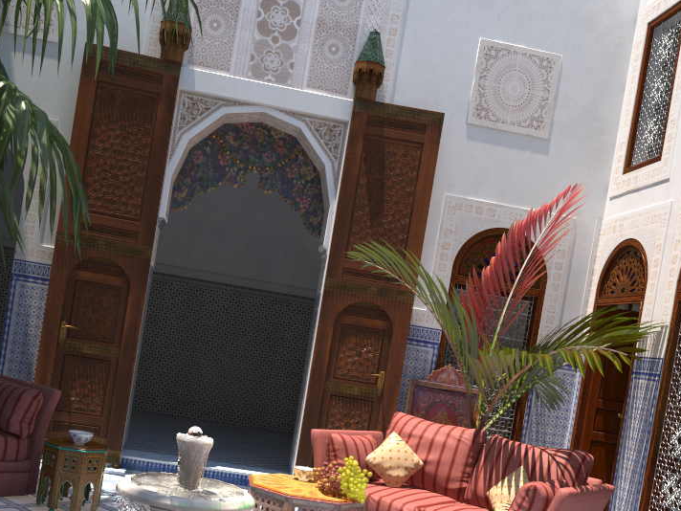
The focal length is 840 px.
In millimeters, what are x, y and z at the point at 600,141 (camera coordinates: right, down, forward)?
(1701, -735, 5719)

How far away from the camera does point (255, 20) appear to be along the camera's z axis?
5.43m

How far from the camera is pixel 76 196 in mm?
4196

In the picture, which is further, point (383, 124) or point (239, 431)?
point (239, 431)

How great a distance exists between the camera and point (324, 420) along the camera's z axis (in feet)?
17.1

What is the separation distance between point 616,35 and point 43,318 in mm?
4107

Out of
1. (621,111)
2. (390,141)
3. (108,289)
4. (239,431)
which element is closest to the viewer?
(108,289)

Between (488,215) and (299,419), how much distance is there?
1.80 m

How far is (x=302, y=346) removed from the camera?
8069 mm

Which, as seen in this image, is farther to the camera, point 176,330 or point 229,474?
point 176,330

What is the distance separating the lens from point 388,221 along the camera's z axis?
5.35 metres

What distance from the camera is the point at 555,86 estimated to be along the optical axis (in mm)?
5695

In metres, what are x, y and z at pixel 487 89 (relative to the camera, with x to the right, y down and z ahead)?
(0.94, -1.05, 5.62)

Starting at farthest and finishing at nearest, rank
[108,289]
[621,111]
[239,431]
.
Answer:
[239,431] > [621,111] > [108,289]

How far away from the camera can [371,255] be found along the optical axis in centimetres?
493

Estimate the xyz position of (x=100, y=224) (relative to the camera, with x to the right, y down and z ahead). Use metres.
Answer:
(-1.45, -0.19, 5.08)

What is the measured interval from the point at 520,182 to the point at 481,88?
0.65 m

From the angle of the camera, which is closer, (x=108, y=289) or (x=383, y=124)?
(x=108, y=289)

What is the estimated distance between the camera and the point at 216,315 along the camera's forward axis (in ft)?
26.1

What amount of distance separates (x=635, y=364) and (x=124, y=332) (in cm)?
302

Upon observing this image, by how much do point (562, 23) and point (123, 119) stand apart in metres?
2.89

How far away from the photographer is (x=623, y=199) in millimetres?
5464

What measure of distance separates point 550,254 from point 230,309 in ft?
11.3
